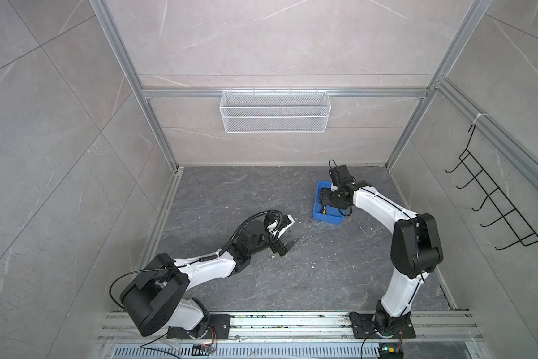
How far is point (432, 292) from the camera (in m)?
0.828
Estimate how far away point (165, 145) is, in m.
1.135
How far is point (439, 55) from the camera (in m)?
0.852
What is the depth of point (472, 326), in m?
0.770
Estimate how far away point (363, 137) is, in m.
1.135
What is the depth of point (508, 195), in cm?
65.8
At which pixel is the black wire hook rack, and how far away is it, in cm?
(495, 205), 68.0 cm
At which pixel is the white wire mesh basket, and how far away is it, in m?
(239, 116), 0.959 m
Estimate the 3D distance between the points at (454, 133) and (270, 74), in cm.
74.2
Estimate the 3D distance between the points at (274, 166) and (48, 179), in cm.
87.8
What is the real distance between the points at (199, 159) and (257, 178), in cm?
34.3
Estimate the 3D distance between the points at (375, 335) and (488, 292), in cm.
35.7
